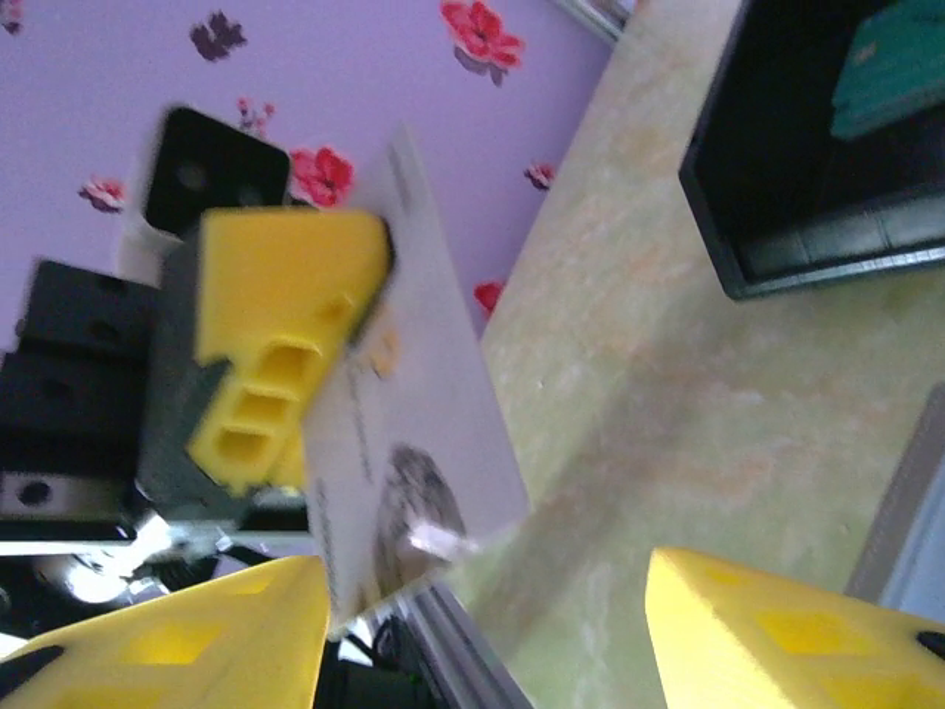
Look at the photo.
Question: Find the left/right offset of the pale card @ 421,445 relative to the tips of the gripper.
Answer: 1.1 cm to the left

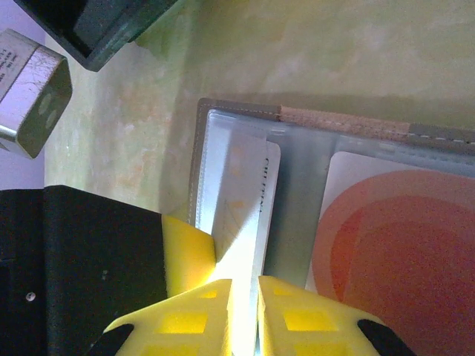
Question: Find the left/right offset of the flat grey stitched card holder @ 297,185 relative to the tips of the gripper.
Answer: 1.9 cm to the right

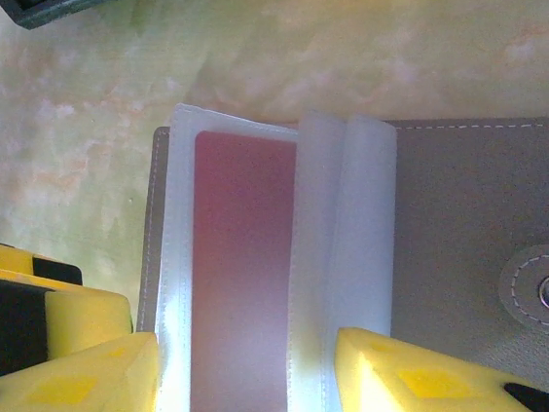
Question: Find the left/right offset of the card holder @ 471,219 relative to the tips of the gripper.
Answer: 6.9 cm to the right

